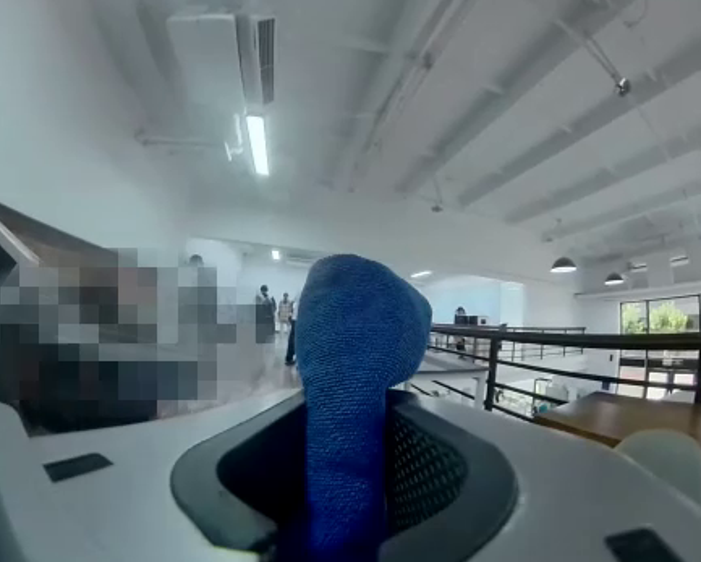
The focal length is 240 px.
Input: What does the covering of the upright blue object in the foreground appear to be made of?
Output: It appears to be made of textured woven fabric.
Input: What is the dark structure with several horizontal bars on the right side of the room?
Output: It is a railing.
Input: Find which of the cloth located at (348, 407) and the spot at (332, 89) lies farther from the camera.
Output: the spot at (332, 89)
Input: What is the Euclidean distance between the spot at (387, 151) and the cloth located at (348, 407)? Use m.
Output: about 3.87 metres
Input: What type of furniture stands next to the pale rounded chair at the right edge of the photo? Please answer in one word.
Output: Table
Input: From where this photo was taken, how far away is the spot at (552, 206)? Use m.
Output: about 3.87 metres
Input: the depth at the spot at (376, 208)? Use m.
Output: about 4.32 metres
